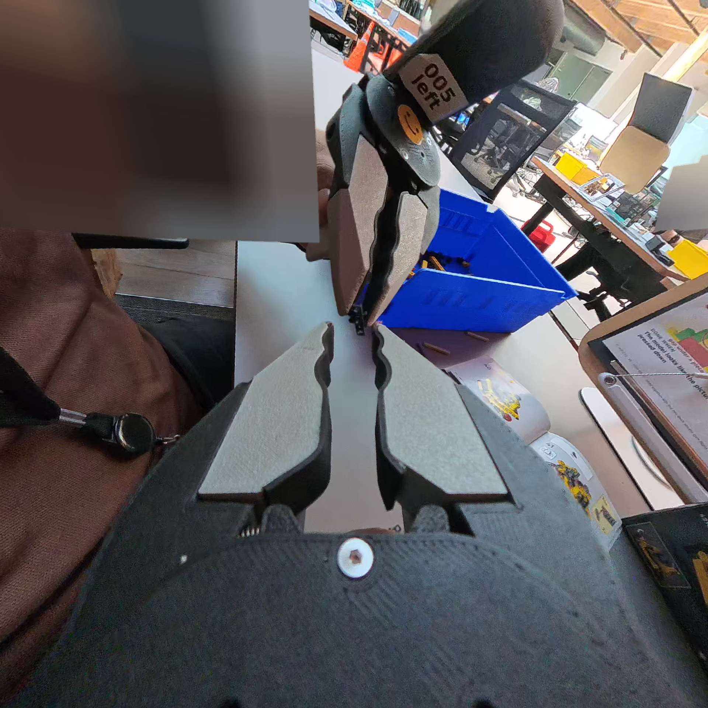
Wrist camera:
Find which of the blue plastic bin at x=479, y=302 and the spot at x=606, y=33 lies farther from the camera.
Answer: The spot at x=606, y=33.
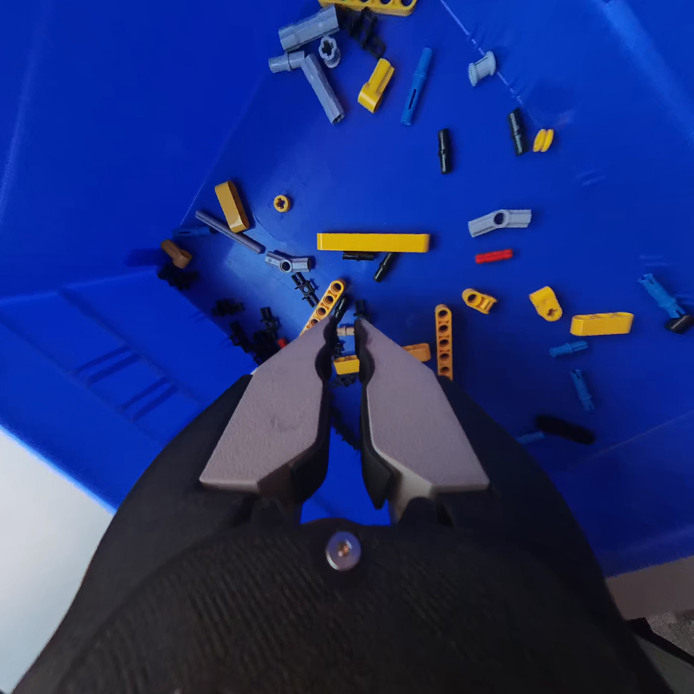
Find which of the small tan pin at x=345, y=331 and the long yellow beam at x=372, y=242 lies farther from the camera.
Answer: The small tan pin.
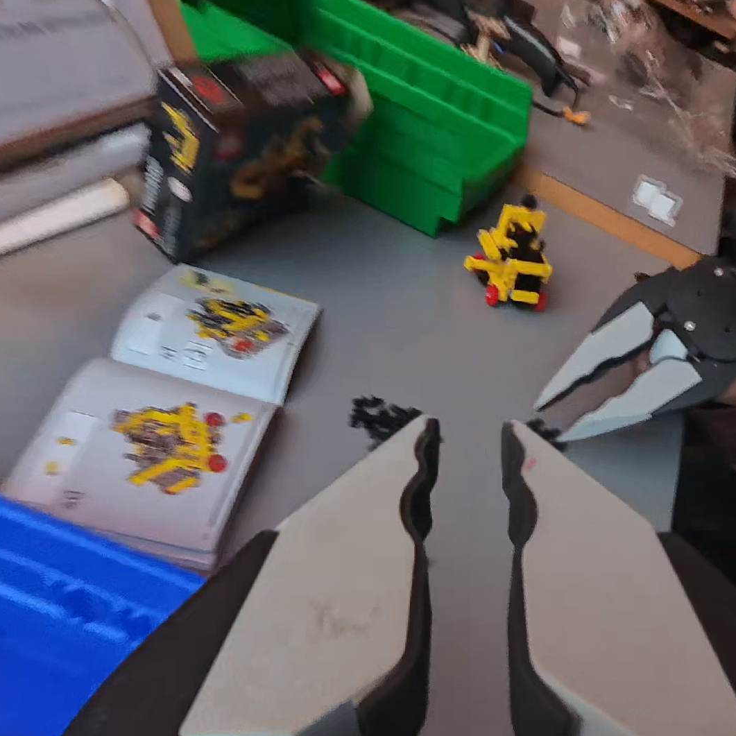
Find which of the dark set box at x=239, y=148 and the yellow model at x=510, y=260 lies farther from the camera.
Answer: The yellow model.
